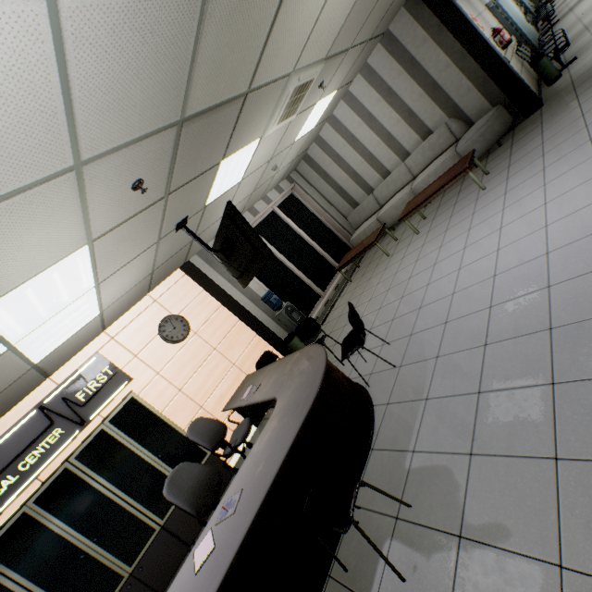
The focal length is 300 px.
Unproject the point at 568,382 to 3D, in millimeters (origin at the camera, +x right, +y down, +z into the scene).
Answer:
(1713, 544, 1861)

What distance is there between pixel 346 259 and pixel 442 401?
5.49 metres

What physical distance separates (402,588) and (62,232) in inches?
136

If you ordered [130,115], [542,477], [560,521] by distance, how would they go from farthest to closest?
1. [130,115]
2. [542,477]
3. [560,521]

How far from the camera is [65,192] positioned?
6.86 ft

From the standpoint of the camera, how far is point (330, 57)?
455 cm

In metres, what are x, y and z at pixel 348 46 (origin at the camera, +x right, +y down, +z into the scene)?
(0.85, -4.08, 4.84)

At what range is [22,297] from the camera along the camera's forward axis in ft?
8.41

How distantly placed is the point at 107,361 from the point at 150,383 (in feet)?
2.58

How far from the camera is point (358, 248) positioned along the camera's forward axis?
7477 mm

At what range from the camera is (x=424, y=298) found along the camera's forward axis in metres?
4.11

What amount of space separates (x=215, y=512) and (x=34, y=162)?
118 inches

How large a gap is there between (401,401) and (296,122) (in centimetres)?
515

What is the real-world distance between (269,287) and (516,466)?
20.1 feet

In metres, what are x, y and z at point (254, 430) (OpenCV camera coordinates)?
(-0.80, 2.62, 5.75)

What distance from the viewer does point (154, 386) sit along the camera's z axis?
525 cm

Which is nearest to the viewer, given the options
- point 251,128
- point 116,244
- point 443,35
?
point 116,244

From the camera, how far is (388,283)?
564 cm

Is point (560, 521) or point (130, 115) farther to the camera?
point (130, 115)

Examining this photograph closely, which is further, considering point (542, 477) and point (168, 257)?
point (168, 257)

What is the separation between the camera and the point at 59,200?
2.10 m

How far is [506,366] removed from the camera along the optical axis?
90.4 inches

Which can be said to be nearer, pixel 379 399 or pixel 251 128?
pixel 379 399
